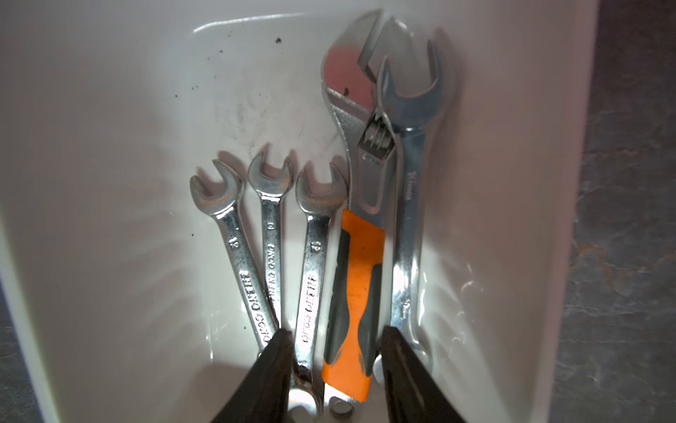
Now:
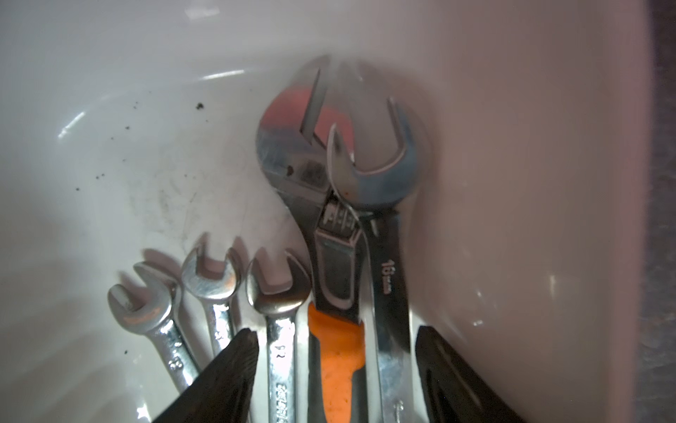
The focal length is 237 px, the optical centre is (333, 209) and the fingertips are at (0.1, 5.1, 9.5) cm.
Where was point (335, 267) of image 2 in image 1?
[369, 179]
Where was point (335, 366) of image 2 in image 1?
[359, 258]
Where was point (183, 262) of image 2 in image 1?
[249, 164]
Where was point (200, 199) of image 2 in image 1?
[268, 115]
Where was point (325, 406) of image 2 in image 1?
[348, 292]
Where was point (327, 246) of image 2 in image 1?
[365, 160]
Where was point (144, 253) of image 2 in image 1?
[219, 154]
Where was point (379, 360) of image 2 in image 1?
[394, 260]
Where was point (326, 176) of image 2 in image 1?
[374, 98]
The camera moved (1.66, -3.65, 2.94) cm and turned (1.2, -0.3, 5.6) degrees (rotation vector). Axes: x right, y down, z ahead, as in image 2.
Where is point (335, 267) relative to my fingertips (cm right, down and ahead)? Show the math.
Match in image 1: (369, 179)
Lens distortion: small
With the camera's turn undone = (369, 179) rotated by (-1.2, 0.3, -5.6) degrees = (367, 181)
Parallax in y = 181 − 267 = -86 px
Pixels from centre = 181 − 209 = -28 px
Depth = (focal length × move down − pixels from centre × move ahead) ÷ parallax = (237 × (-3.65) − (-28) × 2.94) ÷ (-86) = (-865.05 − (-82.32)) ÷ (-86) = -782.73 ÷ (-86) = 9.1 cm
Right of the camera = (x − centre x) × depth ÷ focal length = (335 − 333) × 9.1 ÷ 237 = 0.1 cm
Down from the camera = (y − centre y) × depth ÷ focal length = (267 − 209) × 9.1 ÷ 237 = 2.2 cm
From the fingertips = (right, down, depth) − fingertips = (0.1, 2.2, 9.1) − (0.1, 5.1, 9.5) = (0.0, -2.9, -0.4) cm
Would closing now pinch that exact spot? no
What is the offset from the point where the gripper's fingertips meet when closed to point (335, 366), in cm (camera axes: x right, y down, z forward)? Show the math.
Match in image 1: (359, 258)
Lens distortion: small
With the camera's turn undone = (359, 258) rotated by (-1.2, 0.3, -5.6) degrees = (365, 260)
Parallax in y = 260 − 366 = -106 px
Pixels from centre = 260 − 209 = 51 px
Depth = (focal length × move down − pixels from centre × move ahead) ÷ parallax = (237 × (-3.65) − 51 × 2.94) ÷ (-106) = (-865.05 − 149.94) ÷ (-106) = -1014.99 ÷ (-106) = 9.6 cm
Right of the camera ≈ 0.0 cm
Down from the camera ≈ 5.9 cm
From the fingertips = (right, down, depth) − fingertips = (0.0, 5.9, 9.6) − (0.1, 5.1, 9.5) = (-0.1, 0.8, 0.1) cm
Would closing now pinch that exact spot? yes
